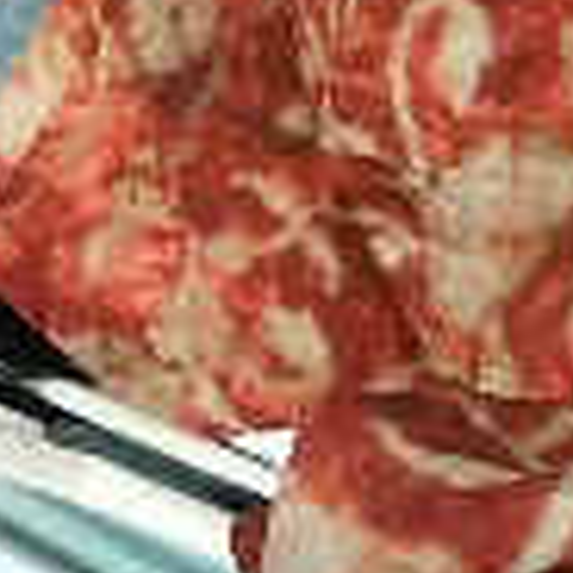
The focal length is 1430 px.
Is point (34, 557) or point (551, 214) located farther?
point (34, 557)

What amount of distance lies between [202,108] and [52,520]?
0.16 meters

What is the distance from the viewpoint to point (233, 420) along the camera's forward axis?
483 mm

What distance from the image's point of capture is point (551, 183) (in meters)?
0.37

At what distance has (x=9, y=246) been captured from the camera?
52.3cm

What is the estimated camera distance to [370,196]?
420 mm

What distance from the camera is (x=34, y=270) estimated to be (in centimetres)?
51.6

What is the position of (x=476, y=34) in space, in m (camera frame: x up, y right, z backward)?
(0.064, 0.048, -0.377)

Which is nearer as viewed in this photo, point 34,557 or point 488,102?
point 488,102

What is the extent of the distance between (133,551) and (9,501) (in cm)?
5.9

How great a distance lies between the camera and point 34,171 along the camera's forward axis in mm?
526

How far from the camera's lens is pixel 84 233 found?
50.8cm

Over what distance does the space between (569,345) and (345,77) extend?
99 millimetres

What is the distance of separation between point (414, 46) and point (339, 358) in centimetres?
11.0

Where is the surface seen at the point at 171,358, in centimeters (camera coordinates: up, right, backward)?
(-2.4, -3.9, -49.0)

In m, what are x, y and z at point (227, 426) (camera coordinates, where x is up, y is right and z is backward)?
(-0.047, -0.020, -0.485)

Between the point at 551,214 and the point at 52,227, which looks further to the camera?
the point at 52,227

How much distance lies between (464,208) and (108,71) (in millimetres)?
174

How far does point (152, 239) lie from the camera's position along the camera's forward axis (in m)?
0.49

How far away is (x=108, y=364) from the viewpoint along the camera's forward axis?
50.4 centimetres

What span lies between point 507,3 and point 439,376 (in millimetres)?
111
